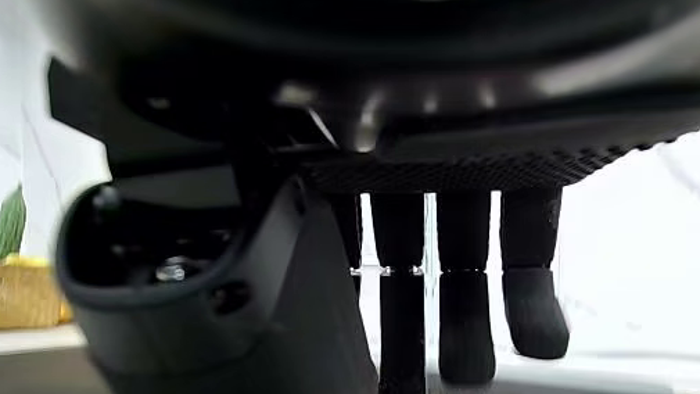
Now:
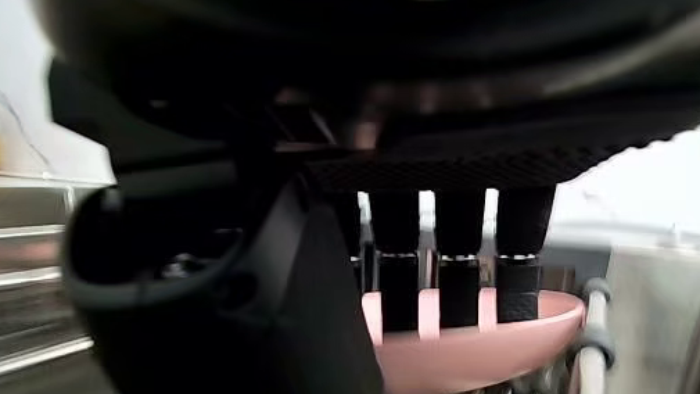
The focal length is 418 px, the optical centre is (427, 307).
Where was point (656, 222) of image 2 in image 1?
out of view
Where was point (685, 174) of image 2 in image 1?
out of view
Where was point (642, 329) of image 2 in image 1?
out of view
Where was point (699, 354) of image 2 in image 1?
out of view
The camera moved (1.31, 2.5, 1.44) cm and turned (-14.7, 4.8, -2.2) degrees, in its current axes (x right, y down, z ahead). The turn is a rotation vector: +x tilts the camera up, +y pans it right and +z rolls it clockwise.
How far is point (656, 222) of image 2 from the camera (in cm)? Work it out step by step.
Same point in image 1: out of view, so can't triangulate
Depth ≈ 39.1 cm
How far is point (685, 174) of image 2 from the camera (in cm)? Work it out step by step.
Same point in image 1: out of view, so can't triangulate
Depth ≈ 37.6 cm
